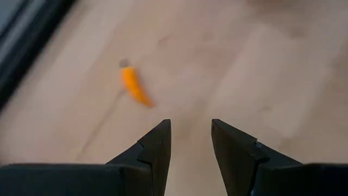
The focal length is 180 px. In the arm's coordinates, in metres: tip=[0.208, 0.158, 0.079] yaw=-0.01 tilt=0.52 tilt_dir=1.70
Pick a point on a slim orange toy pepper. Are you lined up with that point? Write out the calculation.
Slim orange toy pepper: at (135, 86)
Spot straight below the gripper: (191, 130)
Offset right in the picture ≈ -0.061 m
Offset up in the picture ≈ 0.047 m
Picture right, in the arm's axes = (cos(yaw), sin(yaw)) = (cos(-0.01), sin(-0.01)) = (1.000, -0.010)
Picture up, in the arm's axes = (-sin(yaw), cos(yaw)) = (0.010, 1.000)
Move = offset right × picture right + offset up × picture up = -0.061 × (1.000, -0.010) + 0.047 × (0.010, 1.000) = (-0.061, 0.048) m
Goal = tip + move = (0.208, 0.158) + (-0.061, 0.048) = (0.147, 0.206) m
Distance to move = √((-0.061)² + 0.048²) = 0.078 m
Lined up (within 0.02 m)? 0.078 ≥ 0.02, so no
